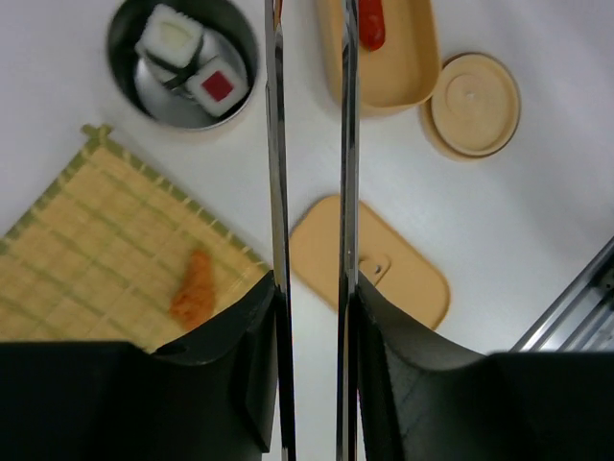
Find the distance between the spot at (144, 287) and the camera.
Somewhere near 0.344 meters.
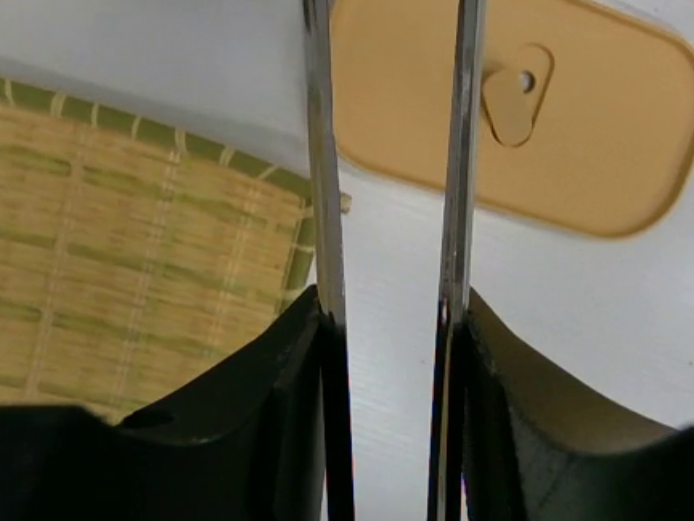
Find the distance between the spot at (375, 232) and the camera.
Somewhere near 0.295 meters.
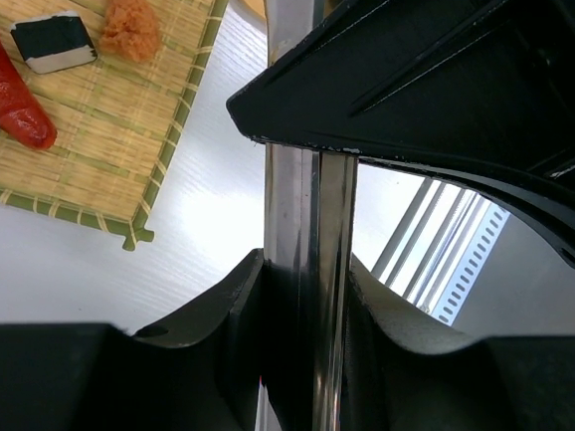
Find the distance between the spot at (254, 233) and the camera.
Somewhere near 0.347 meters.
